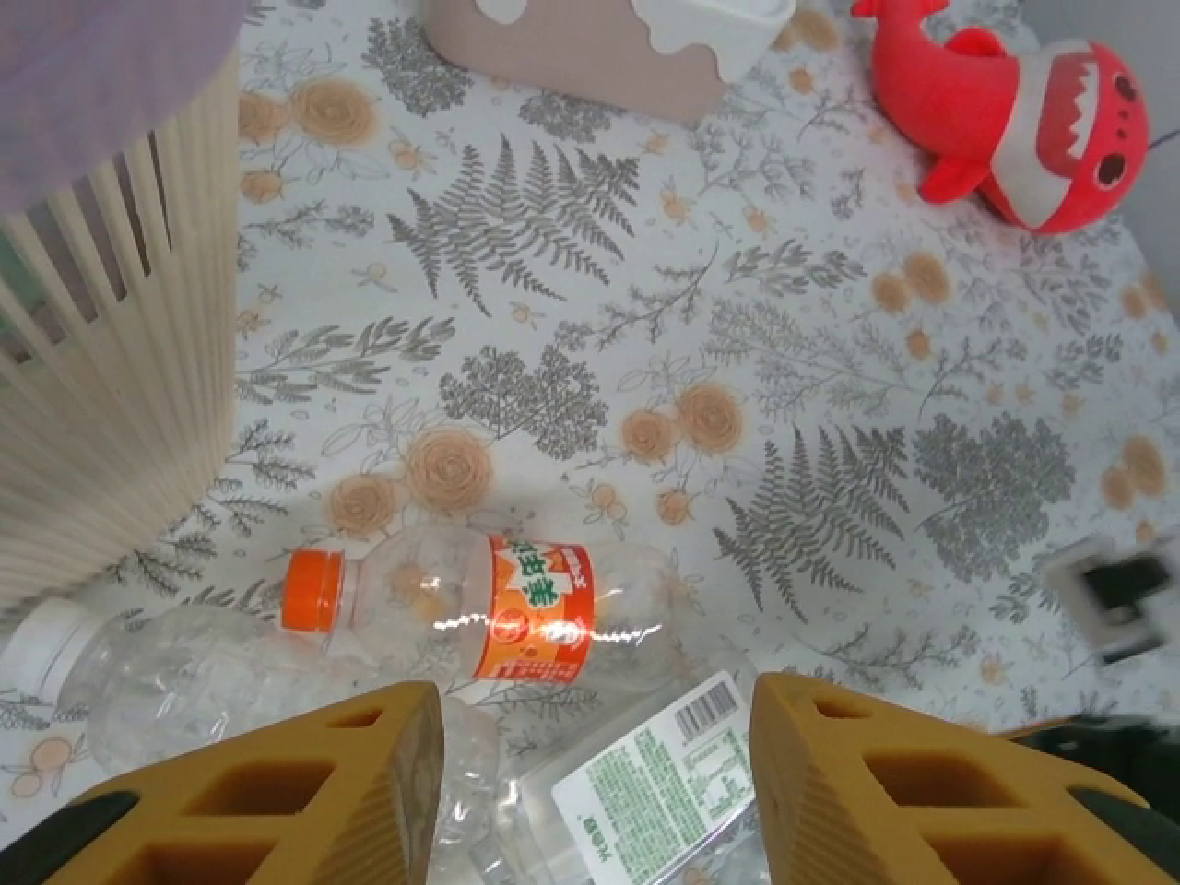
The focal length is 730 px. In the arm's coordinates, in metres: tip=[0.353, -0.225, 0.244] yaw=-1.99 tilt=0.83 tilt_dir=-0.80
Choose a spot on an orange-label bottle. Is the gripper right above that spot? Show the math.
Orange-label bottle: at (500, 611)
Going straight down, the gripper lands at: (393, 693)
Gap right in the picture ≈ 0.031 m
Gap up in the picture ≈ 0.029 m
Picture right, in the arm's axes = (cos(yaw), sin(yaw)) = (cos(-1.99), sin(-1.99)) = (-0.407, -0.913)
Picture up, in the arm's axes = (-sin(yaw), cos(yaw)) = (0.913, -0.407)
Move = gap right * picture right + gap up * picture up = 0.031 * (-0.407, -0.913) + 0.029 * (0.913, -0.407) = (0.014, -0.040) m
Goal = tip + move = (0.353, -0.225) + (0.014, -0.040) = (0.367, -0.265) m
Length of the move = sqrt(0.014^2 + (-0.040)^2) = 0.042 m
Lined up (within 0.02 m)? 0.042 >= 0.02, so no
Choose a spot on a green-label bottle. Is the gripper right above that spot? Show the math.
Green-label bottle: at (655, 784)
Going straight down, the gripper lands at: (393, 693)
Gap right in the picture ≈ 0.102 m
Gap up in the picture ≈ -0.038 m
Picture right, in the arm's axes = (cos(yaw), sin(yaw)) = (cos(-1.99), sin(-1.99)) = (-0.407, -0.913)
Picture up, in the arm's axes = (-sin(yaw), cos(yaw)) = (0.913, -0.407)
Move = gap right * picture right + gap up * picture up = 0.102 * (-0.407, -0.913) + (-0.038) * (0.913, -0.407) = (-0.076, -0.078) m
Goal = tip + move = (0.353, -0.225) + (-0.076, -0.078) = (0.277, -0.303) m
Length of the move = sqrt((-0.076)^2 + (-0.078)^2) = 0.109 m
Lined up (within 0.02 m)? 0.109 >= 0.02, so no
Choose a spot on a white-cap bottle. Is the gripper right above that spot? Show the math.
White-cap bottle: at (47, 646)
Going straight down, the gripper lands at: (393, 693)
Gap right in the picture ≈ -0.115 m
Gap up in the picture ≈ 0.017 m
Picture right, in the arm's axes = (cos(yaw), sin(yaw)) = (cos(-1.99), sin(-1.99)) = (-0.407, -0.913)
Picture up, in the arm's axes = (-sin(yaw), cos(yaw)) = (0.913, -0.407)
Move = gap right * picture right + gap up * picture up = -0.115 * (-0.407, -0.913) + 0.017 * (0.913, -0.407) = (0.062, 0.098) m
Goal = tip + move = (0.353, -0.225) + (0.062, 0.098) = (0.415, -0.127) m
Length of the move = sqrt(0.062^2 + 0.098^2) = 0.116 m
Lined up (within 0.02 m)? 0.116 >= 0.02, so no
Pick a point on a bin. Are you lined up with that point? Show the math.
Bin: at (111, 369)
Going straight down, the gripper lands at: (393, 693)
Gap right in the picture ≈ -0.078 m
Gap up in the picture ≈ 0.064 m
Picture right, in the arm's axes = (cos(yaw), sin(yaw)) = (cos(-1.99), sin(-1.99)) = (-0.407, -0.913)
Picture up, in the arm's axes = (-sin(yaw), cos(yaw)) = (0.913, -0.407)
Move = gap right * picture right + gap up * picture up = -0.078 * (-0.407, -0.913) + 0.064 * (0.913, -0.407) = (0.090, 0.045) m
Goal = tip + move = (0.353, -0.225) + (0.090, 0.045) = (0.443, -0.180) m
Length of the move = sqrt(0.090^2 + 0.045^2) = 0.101 m
Lined up (within 0.02 m)? 0.101 >= 0.02, so no
